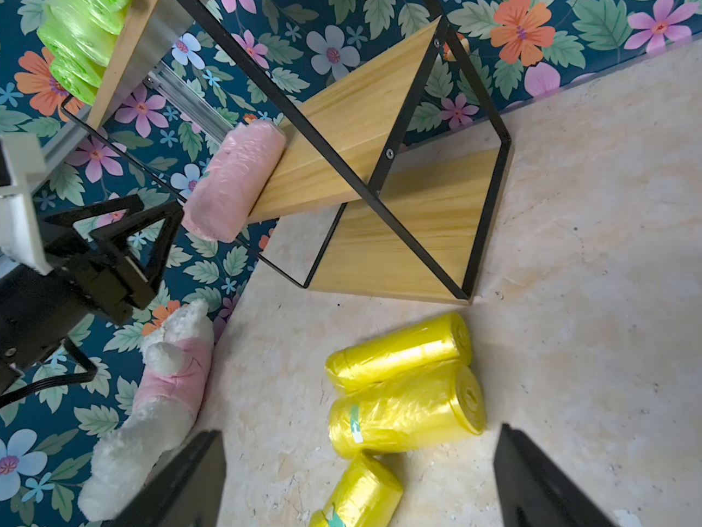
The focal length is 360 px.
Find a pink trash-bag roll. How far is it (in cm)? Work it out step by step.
Position in the image: (217, 207)
Opposite edges: (202, 238), (264, 120)
Size in pixels = √((264 − 202)² + (238 − 120)²) = 133 px
Real size ≈ 15.0 cm
Depth = focal length × real size / size in pixels = 360 × 15.0 / 133 = 40.6 cm
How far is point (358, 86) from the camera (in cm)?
40.2
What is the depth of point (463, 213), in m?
0.430
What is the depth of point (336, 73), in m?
0.608
